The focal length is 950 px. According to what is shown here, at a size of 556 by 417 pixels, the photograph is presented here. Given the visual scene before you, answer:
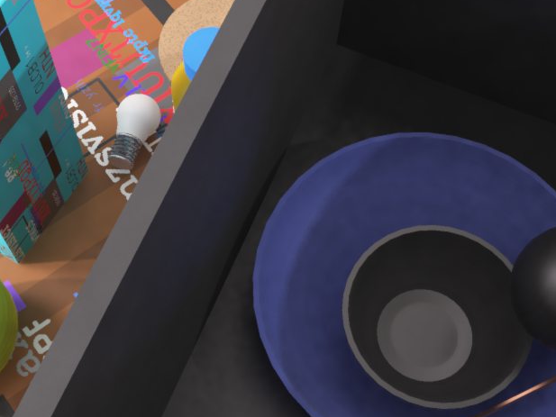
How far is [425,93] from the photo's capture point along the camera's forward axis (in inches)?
24.54

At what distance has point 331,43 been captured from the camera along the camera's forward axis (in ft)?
2.005

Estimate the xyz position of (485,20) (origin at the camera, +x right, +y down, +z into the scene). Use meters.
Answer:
(0.120, -0.109, 0.556)

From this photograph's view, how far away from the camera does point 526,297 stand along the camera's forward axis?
473 millimetres

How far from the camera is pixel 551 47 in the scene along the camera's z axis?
55.4 cm

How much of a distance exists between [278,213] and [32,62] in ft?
0.524

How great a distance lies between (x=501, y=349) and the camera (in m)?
0.530

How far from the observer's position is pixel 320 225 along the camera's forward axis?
0.564 meters

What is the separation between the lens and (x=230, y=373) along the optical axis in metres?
0.543

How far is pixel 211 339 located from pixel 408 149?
0.528ft

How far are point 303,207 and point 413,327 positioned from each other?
0.093m

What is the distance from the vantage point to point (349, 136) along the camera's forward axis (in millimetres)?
608

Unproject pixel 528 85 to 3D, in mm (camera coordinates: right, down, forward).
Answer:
(154, -76, 593)

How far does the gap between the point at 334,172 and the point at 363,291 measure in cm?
7.2

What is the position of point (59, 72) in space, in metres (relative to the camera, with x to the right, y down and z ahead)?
(-0.143, -0.089, 0.623)

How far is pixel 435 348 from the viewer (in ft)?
1.790
